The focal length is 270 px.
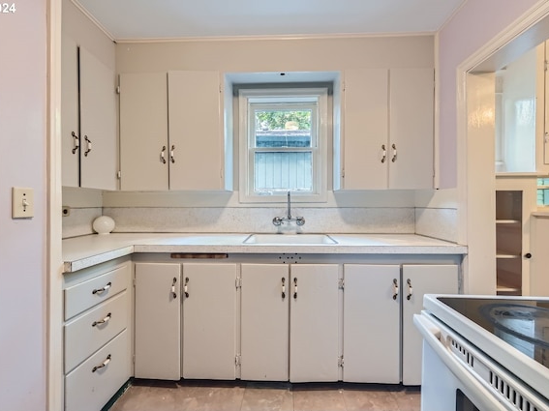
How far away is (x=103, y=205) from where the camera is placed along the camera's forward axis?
233 centimetres

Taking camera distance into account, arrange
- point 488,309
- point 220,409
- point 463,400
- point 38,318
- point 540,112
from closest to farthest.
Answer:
point 463,400
point 488,309
point 38,318
point 220,409
point 540,112

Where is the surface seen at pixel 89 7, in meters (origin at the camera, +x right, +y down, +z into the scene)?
(-1.15, -1.24, 1.71)

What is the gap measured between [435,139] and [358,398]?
176 cm

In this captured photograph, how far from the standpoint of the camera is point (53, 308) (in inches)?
45.8

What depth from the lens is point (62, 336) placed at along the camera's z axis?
1.22 m

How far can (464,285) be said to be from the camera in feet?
5.23

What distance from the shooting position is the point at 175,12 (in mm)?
1732

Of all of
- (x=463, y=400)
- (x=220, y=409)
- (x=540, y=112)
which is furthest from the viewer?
(x=540, y=112)

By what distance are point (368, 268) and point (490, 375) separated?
110 centimetres

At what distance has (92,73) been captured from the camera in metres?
1.75

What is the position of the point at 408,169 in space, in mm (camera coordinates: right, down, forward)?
(958, -255, 1896)

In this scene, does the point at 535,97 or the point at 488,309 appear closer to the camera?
the point at 488,309

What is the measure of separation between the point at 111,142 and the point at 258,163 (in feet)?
3.61

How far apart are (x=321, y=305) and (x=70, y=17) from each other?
231 centimetres

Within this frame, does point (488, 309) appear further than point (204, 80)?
No

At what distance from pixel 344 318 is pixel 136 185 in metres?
1.70

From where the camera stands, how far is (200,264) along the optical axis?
1.68 m

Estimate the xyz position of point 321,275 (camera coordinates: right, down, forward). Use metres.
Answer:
(0.29, 0.43, 1.64)

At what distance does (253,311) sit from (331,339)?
510mm

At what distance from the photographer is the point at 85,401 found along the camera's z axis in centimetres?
134

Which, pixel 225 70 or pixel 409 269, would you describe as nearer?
pixel 409 269

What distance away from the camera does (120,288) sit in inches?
63.6
